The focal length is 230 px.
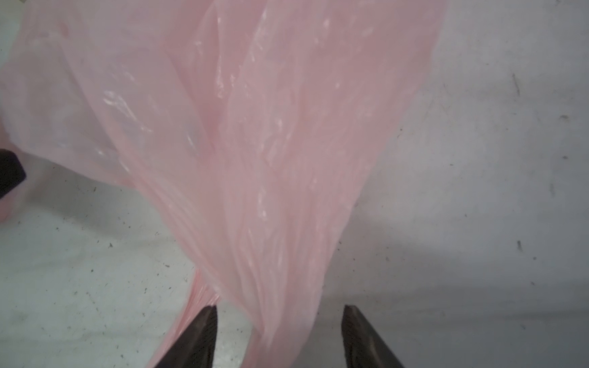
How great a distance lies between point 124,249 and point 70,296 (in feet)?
0.158

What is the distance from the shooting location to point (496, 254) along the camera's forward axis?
11.4 cm

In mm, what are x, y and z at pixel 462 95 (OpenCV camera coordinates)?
(97, -48, 140)

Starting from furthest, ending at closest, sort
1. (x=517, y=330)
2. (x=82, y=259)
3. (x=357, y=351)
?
(x=82, y=259) > (x=517, y=330) > (x=357, y=351)

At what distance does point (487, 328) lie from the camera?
0.106m

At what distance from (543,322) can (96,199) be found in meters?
0.268

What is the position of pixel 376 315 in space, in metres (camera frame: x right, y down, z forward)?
(0.040, 0.061, 0.114)

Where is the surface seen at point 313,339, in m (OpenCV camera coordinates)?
(0.009, 0.075, 0.116)

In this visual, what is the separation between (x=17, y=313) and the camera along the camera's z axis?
0.147 meters

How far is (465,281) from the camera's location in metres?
0.112

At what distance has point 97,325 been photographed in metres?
0.135

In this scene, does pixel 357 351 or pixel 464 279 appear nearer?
pixel 357 351

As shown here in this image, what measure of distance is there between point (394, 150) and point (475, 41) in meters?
0.084

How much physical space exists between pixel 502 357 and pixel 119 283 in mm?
209

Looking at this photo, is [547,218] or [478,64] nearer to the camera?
[547,218]

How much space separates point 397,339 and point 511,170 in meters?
0.098

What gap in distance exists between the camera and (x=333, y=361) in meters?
0.111

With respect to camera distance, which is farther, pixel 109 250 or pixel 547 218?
pixel 109 250

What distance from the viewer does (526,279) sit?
109mm

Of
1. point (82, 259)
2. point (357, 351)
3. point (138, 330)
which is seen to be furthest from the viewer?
point (82, 259)

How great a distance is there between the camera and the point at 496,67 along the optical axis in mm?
142

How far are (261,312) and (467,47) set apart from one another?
0.631ft

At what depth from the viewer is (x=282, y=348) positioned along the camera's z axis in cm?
11.6
